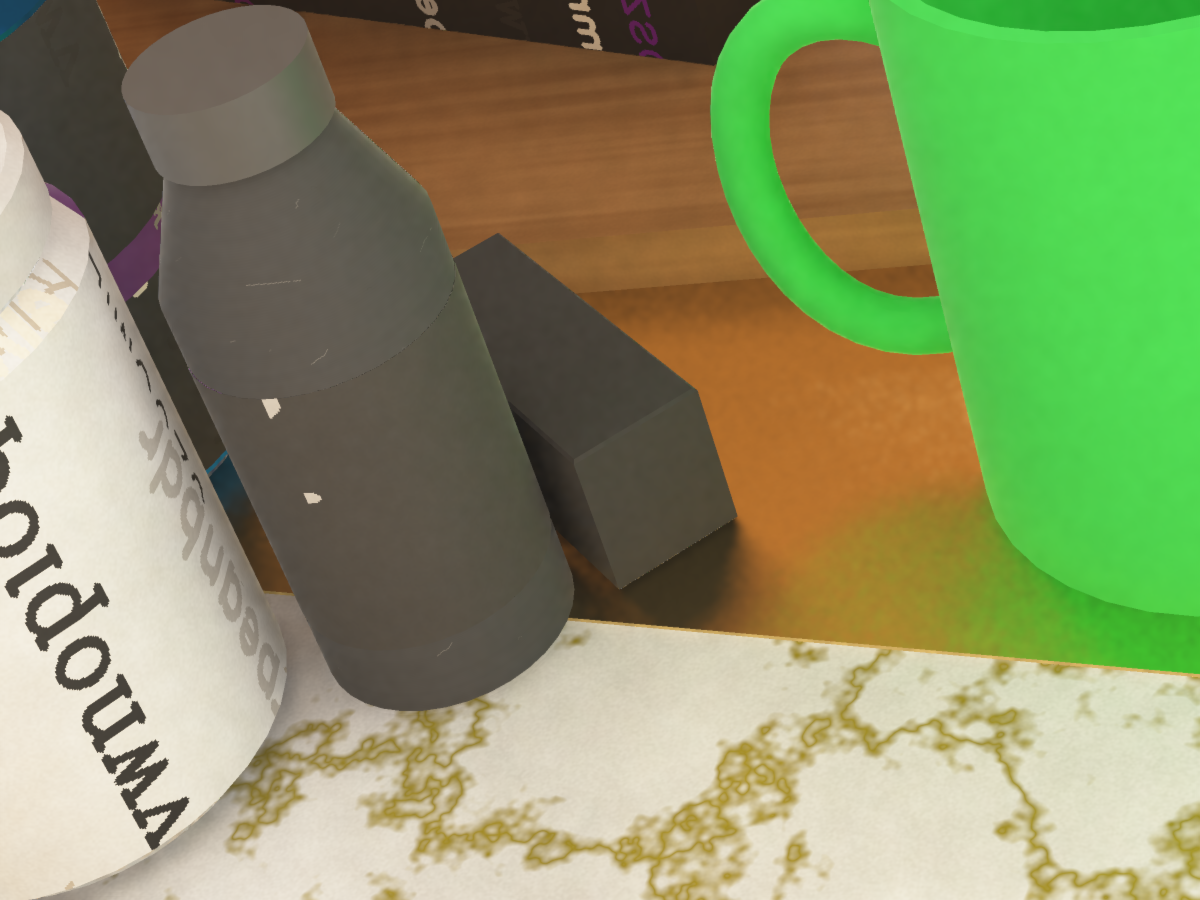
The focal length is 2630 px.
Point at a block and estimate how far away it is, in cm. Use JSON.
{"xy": [596, 418], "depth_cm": 45.5}
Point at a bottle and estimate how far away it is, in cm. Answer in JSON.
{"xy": [344, 369], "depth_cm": 41.1}
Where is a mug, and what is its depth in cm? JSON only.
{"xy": [1025, 255], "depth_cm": 38.9}
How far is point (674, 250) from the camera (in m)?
0.528
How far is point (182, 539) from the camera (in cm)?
43.0
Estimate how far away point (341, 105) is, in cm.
60.0
